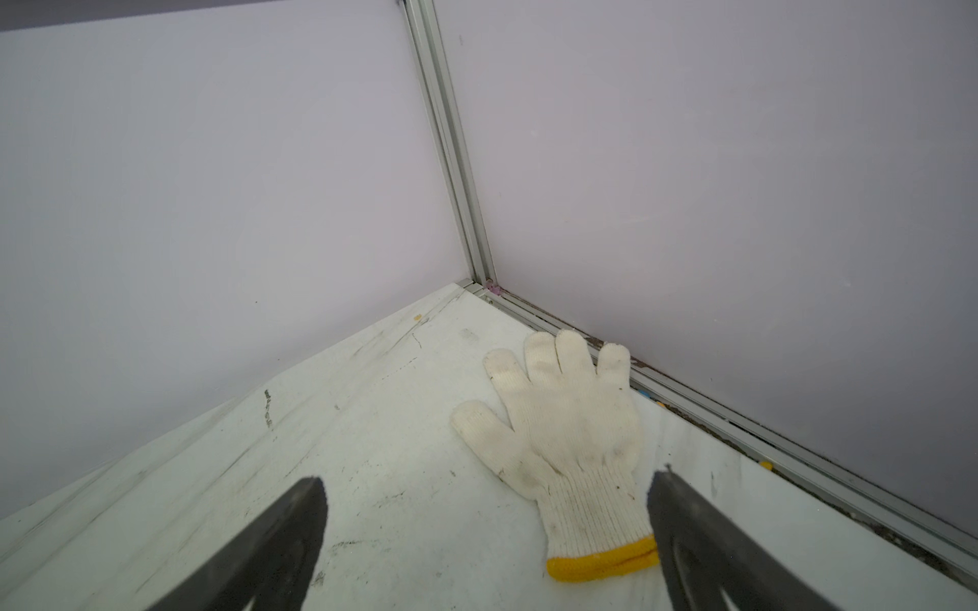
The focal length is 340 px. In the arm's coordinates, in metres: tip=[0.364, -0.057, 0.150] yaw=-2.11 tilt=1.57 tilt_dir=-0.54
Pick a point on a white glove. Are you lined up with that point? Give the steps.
White glove: at (565, 456)
Spot straight below the gripper: below the picture
Gap right in the picture ≈ 0.030 m
Gap up in the picture ≈ 0.106 m
Picture right, in the arm's axes = (cos(yaw), sin(yaw)) = (cos(-2.11), sin(-2.11)) = (-0.513, -0.858)
Picture up, in the arm's axes = (-sin(yaw), cos(yaw)) = (0.858, -0.513)
Move = gap right * picture right + gap up * picture up = 0.030 * (-0.513, -0.858) + 0.106 * (0.858, -0.513) = (0.076, -0.080) m
Goal = tip + move = (0.364, -0.057) + (0.076, -0.080) = (0.440, -0.137) m
Length of the move = sqrt(0.076^2 + (-0.080)^2) = 0.110 m
Lined up (within 0.02 m)? 0.110 >= 0.02, so no
